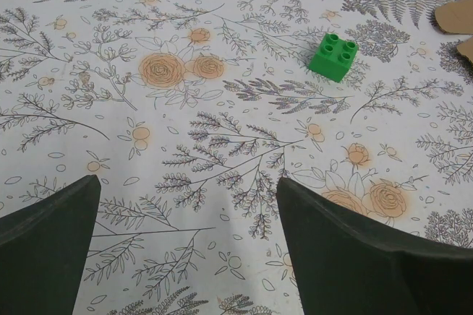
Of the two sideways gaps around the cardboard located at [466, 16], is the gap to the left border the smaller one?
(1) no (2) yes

1

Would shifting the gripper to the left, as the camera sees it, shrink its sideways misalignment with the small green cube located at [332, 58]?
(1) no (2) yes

1

